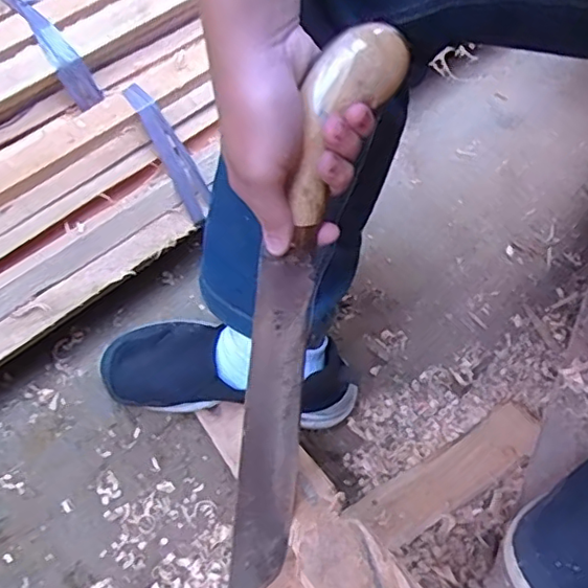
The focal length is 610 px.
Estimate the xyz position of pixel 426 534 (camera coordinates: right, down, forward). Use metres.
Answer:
(0.128, 0.232, 0.589)

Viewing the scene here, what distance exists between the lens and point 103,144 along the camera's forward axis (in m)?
0.58

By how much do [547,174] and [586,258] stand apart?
14.0cm

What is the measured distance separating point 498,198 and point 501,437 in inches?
13.13

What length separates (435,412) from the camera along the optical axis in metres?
0.68

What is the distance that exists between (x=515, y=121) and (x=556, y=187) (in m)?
0.13

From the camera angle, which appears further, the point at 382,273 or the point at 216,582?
the point at 382,273

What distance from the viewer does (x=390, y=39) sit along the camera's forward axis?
323mm

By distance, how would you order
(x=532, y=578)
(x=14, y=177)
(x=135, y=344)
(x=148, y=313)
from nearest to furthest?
(x=532, y=578) < (x=14, y=177) < (x=135, y=344) < (x=148, y=313)

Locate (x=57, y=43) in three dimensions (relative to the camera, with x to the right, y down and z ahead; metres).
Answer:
(-0.217, -0.229, 0.557)

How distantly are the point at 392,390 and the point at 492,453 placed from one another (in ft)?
0.40

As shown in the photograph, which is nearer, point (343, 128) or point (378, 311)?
point (343, 128)

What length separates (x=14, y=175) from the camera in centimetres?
54.6

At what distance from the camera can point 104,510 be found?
23.93 inches

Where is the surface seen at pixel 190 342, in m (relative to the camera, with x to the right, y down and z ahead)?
(-0.105, 0.049, 0.619)

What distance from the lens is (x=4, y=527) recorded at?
583 millimetres

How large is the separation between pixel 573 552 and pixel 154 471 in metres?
0.43

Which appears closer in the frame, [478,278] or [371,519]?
[371,519]

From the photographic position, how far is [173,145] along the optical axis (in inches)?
24.60

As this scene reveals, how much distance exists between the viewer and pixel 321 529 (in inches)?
17.80

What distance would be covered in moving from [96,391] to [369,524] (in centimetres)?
31.7

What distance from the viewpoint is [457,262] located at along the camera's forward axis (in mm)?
763

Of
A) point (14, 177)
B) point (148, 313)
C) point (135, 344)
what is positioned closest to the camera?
point (14, 177)
